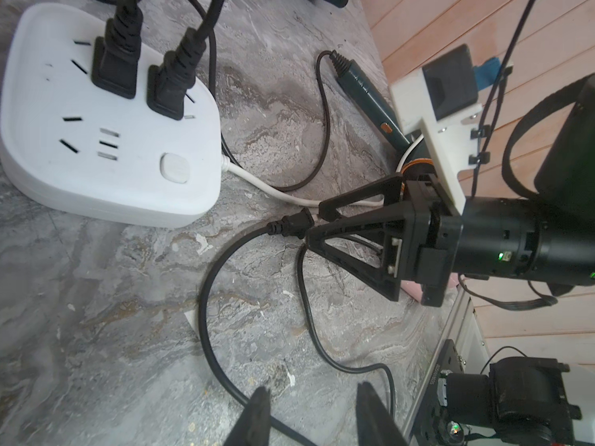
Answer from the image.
How distant is the white square power strip at [96, 156] from the gripper fingertips? Spell it out. -> One hundred forty millimetres
gripper has to go left to reach the black plug at [118, 47]? -> Yes
How much higher or lower than the tool line is the black plug at [118, 47], as seen by the wrist camera? Spell it out. -> Up: one hundred nine millimetres
How far is it, along the gripper's heading, from the fingertips to the black plug at [118, 47]? Spell it out. -> Eighty-eight millimetres
